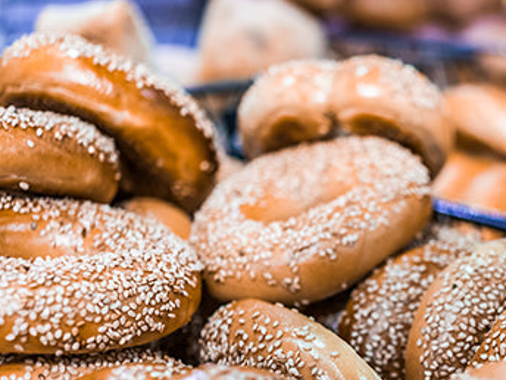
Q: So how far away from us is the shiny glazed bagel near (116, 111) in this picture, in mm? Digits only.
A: 596
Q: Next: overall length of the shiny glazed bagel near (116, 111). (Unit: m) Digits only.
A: 0.114
